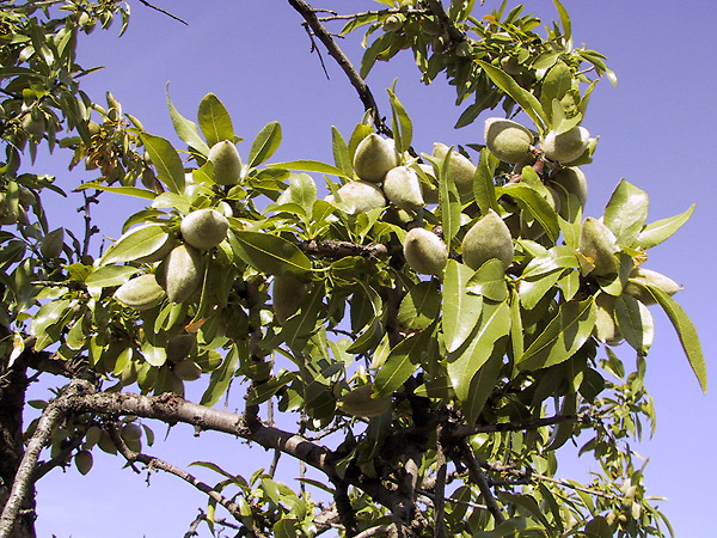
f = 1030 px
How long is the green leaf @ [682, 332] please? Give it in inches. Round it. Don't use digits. Three inches
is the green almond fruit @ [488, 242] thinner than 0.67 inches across No
